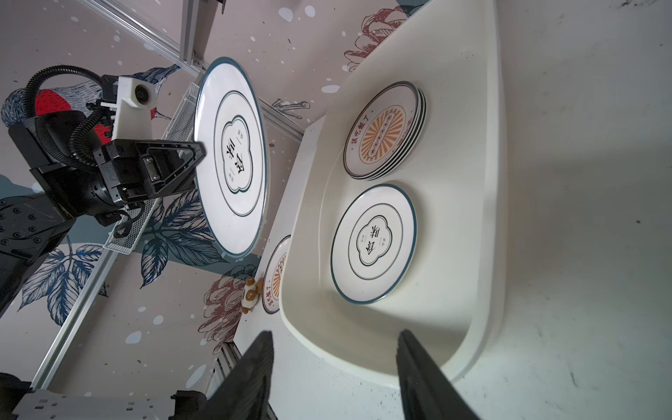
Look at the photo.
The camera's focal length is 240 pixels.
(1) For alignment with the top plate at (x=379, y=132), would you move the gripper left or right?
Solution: Right
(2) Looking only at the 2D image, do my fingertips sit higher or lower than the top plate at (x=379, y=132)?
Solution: Lower
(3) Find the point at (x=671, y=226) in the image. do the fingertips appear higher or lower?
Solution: Lower
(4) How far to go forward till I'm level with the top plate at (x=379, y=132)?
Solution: About 0.392 m
